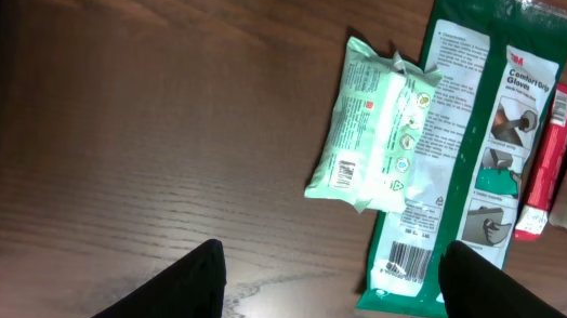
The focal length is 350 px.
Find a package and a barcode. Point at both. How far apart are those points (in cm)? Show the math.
Package: pixel (363, 172), depth ≈ 28.0 cm
Barcode: pixel (408, 259), depth ≈ 30.4 cm
Offset across the image ≈ 8.8 cm
Depth offset = 30.4 - 28.0 = 2.4 cm
Distance = √(offset across the image² + depth offset²) = √(8.8² + 2.4²) = 9.1 cm
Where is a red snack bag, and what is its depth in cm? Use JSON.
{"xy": [533, 219], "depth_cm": 33.8}
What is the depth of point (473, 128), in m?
0.309
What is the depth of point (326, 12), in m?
0.288
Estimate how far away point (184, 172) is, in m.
0.273
